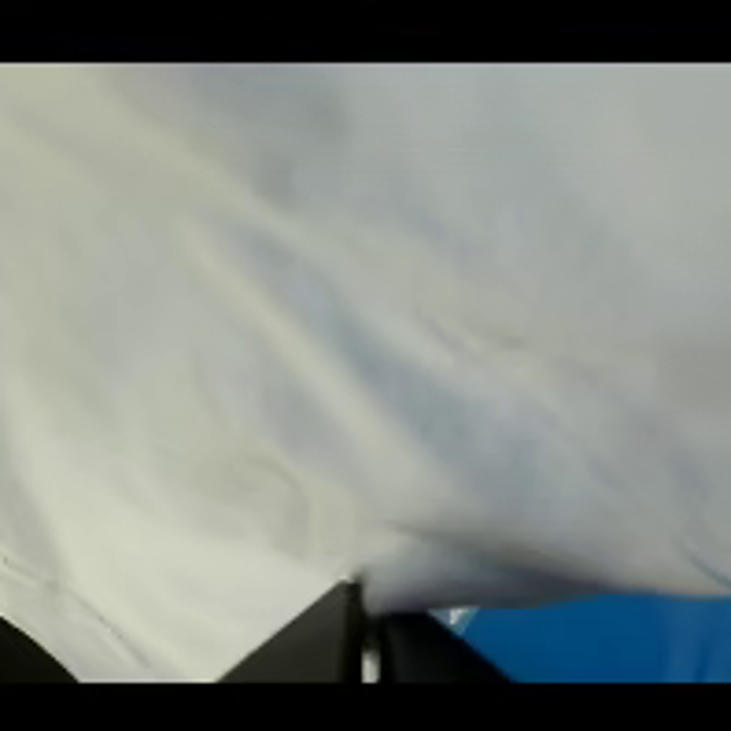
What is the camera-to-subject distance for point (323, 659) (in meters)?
0.12

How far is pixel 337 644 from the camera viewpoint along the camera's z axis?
0.423 ft

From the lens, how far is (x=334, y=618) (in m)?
0.14

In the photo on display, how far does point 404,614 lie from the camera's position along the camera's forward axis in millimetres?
143
